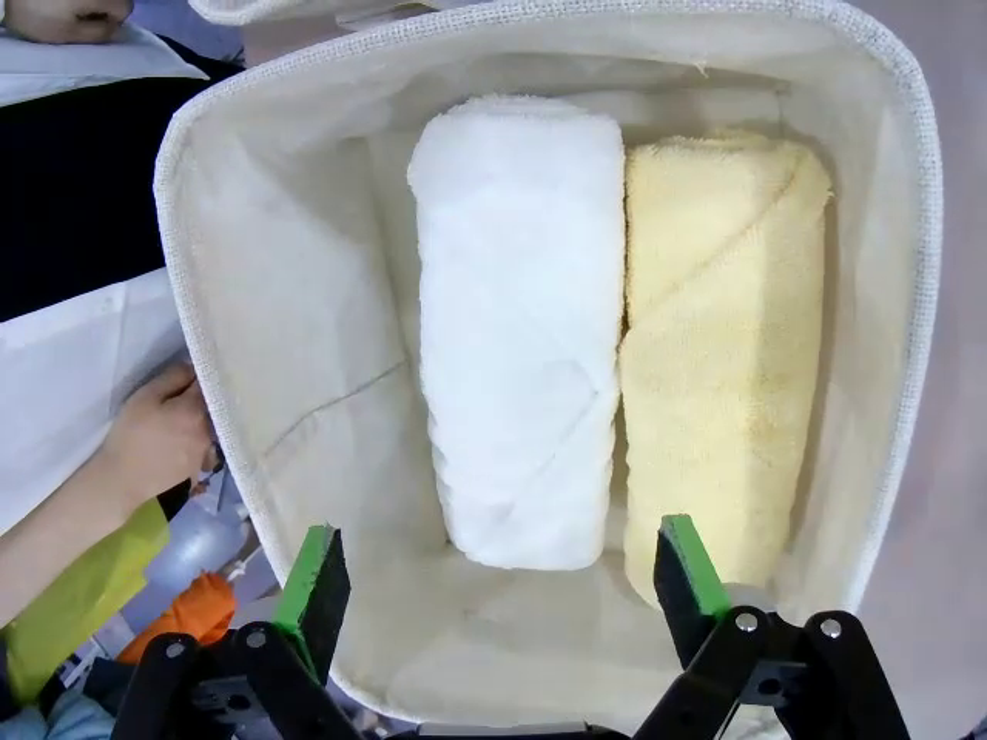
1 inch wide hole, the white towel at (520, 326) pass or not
No
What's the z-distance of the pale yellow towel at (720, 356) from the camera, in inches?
8 inches
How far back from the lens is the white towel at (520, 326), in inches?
8 inches
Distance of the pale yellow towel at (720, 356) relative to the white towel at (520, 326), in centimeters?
8 centimeters
